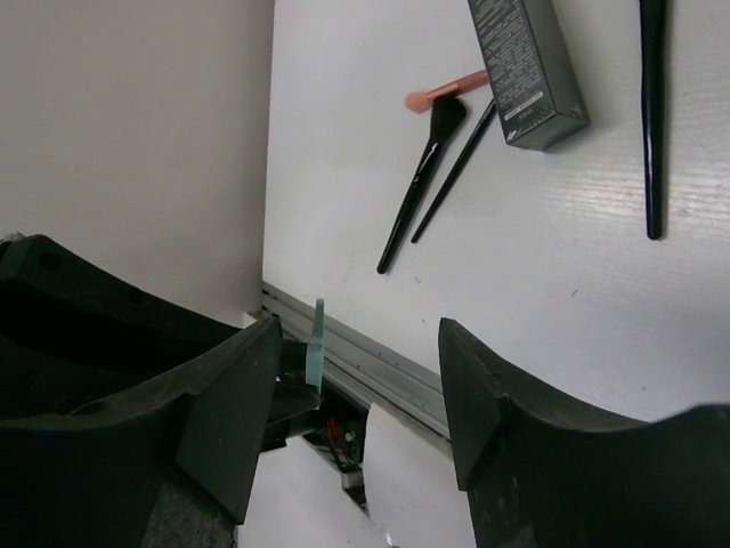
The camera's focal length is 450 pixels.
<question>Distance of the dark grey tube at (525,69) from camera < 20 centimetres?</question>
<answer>no</answer>
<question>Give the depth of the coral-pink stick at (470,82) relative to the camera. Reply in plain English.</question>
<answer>The coral-pink stick at (470,82) is at a depth of 37.4 centimetres.</answer>
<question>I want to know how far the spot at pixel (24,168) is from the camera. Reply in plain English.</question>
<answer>Looking through the camera, the spot at pixel (24,168) is about 60.9 centimetres away.</answer>
